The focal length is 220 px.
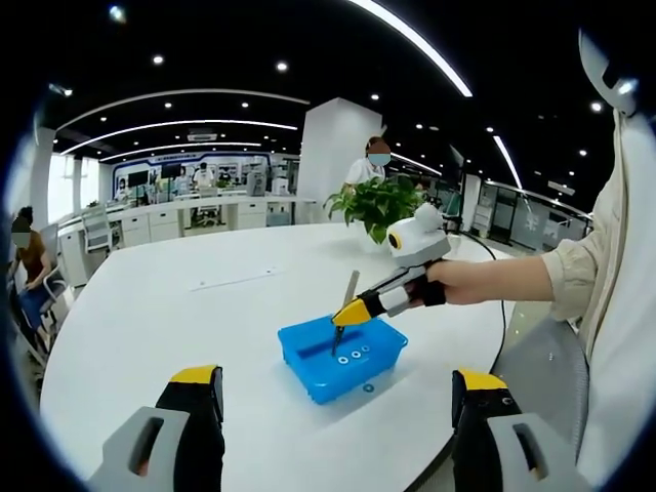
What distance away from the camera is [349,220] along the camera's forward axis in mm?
849

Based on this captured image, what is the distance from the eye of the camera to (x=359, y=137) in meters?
2.742

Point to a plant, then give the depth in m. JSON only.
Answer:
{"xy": [376, 202], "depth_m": 0.732}

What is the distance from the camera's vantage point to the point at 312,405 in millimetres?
241

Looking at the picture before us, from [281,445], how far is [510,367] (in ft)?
1.355

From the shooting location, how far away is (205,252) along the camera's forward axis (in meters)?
0.695

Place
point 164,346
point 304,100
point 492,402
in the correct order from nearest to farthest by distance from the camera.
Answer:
point 492,402 → point 164,346 → point 304,100

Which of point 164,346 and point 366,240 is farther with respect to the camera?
point 366,240

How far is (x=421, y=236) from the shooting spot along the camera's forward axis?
25.7 centimetres

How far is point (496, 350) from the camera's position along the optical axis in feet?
1.157

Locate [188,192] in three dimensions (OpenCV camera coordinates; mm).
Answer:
(-3475, -1658, 3849)

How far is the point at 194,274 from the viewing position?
529mm

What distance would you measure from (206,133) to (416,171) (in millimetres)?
5122

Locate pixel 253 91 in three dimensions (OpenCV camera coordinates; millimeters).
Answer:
(-1392, -2777, 2440)

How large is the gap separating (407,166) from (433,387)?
536.2cm

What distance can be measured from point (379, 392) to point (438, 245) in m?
0.220

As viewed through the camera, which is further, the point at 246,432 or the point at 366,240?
the point at 366,240

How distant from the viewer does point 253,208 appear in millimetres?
2408

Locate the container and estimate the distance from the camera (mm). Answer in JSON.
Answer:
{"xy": [309, 374], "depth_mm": 236}
